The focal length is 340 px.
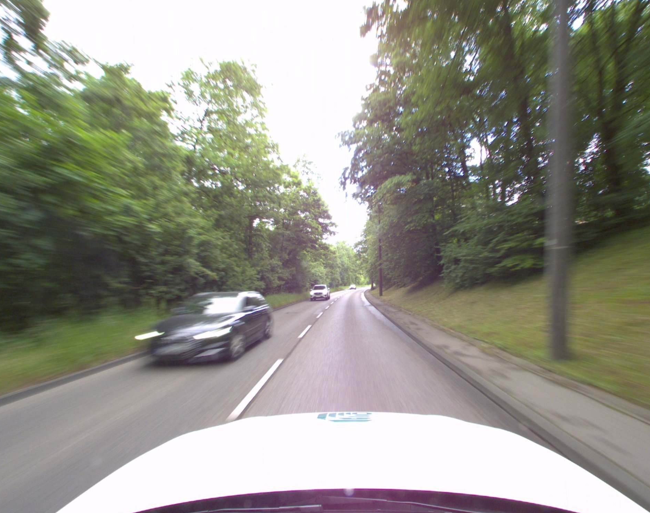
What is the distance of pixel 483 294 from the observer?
12.9m

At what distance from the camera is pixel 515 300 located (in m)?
9.78

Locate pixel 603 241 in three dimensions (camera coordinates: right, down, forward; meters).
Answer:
(9.57, -0.49, 11.15)

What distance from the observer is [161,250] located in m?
11.6

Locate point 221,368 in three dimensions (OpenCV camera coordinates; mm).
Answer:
(-1982, 2137, 6400)

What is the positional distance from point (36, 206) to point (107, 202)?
166 centimetres

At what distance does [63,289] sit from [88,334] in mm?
3600

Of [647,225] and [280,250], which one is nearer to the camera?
[647,225]

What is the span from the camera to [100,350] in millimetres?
6826

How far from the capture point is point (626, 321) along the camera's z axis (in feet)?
18.1

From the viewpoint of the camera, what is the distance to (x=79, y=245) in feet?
28.6

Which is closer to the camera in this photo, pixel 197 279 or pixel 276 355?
pixel 276 355

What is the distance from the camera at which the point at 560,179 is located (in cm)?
520

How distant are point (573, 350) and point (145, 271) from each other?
38.0ft

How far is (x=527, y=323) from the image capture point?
7341mm

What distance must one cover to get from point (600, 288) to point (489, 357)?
12.2 ft

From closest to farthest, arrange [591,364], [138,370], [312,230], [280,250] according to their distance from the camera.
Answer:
[591,364]
[138,370]
[280,250]
[312,230]

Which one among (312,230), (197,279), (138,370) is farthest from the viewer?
(312,230)

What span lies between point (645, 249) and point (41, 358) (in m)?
13.4

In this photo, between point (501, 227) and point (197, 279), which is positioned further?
point (197, 279)

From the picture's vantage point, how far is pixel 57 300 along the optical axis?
10.2 meters

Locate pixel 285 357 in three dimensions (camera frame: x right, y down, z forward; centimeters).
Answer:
(-83, 216, 706)

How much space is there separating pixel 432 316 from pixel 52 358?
11.1 metres
